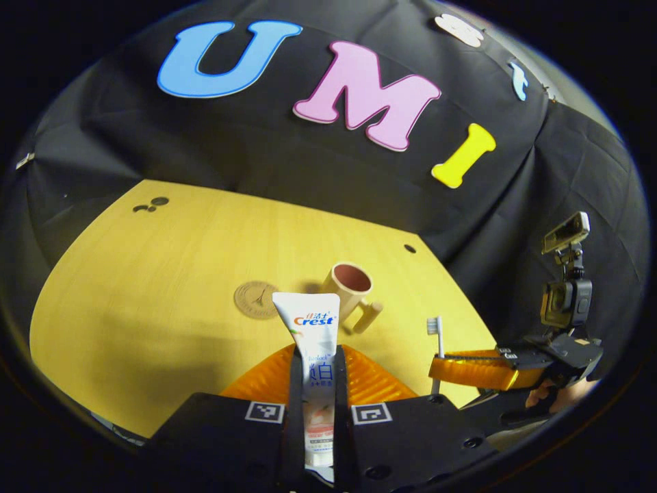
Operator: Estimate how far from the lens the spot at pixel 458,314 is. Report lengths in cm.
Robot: Around 55.5 cm.
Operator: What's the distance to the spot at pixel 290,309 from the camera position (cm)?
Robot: Around 11.3 cm.
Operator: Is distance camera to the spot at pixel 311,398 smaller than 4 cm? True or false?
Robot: False.
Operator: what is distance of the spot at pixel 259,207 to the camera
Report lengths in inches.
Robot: Around 24.6 in.
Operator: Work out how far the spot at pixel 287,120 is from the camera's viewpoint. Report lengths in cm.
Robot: Around 47.4 cm.
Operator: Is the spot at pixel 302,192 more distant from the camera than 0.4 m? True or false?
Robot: True.
